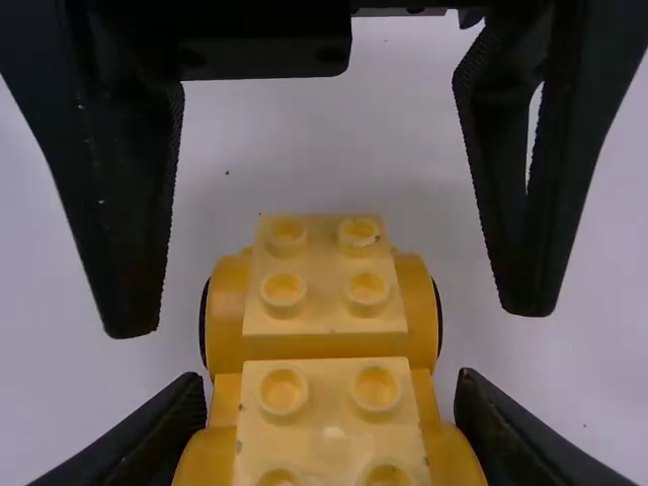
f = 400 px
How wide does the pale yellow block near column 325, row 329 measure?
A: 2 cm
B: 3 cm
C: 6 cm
B: 3 cm
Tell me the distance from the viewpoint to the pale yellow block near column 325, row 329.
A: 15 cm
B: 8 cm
B: 8 cm
